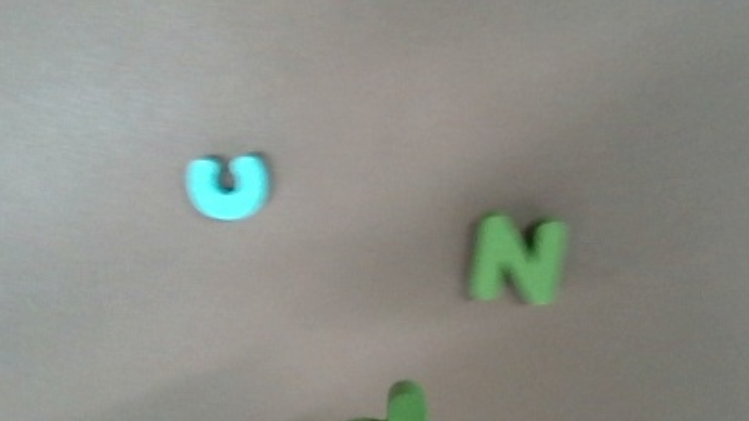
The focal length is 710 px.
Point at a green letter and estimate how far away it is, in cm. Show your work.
Location: (503, 257)
Opposite edges: (474, 255), (562, 265)
Span in pixels = sqrt((562 - 474)^2 + (265 - 255)^2) = 89 px
Real span ≈ 3.3 cm
Depth = focal length * real span / span in pixels = 710 * 3.3 / 89 = 26.3 cm
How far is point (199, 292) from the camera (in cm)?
25.3
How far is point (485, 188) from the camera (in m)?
0.254
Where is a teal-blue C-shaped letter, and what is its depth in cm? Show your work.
Location: (219, 203)
Opposite edges: (188, 191), (268, 184)
Span in pixels = sqrt((268 - 188)^2 + (191 - 184)^2) = 80 px
Real span ≈ 2.7 cm
Depth = focal length * real span / span in pixels = 710 * 2.7 / 80 = 24.0 cm
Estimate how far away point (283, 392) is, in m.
0.265
